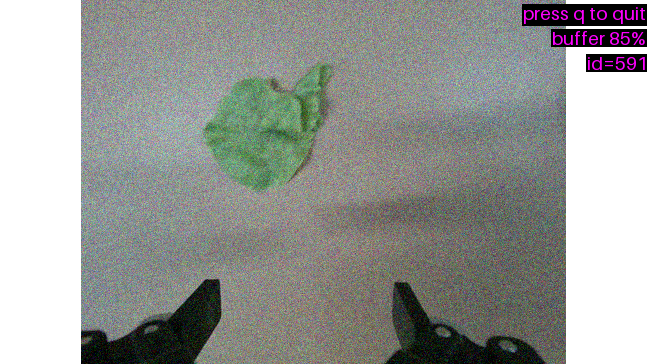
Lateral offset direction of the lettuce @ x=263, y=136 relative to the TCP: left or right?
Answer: Should be left.
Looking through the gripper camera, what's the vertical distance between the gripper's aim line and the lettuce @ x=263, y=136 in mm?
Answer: Move 100 mm up.
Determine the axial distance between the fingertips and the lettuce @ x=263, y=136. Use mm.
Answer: About 149 mm, forward only.
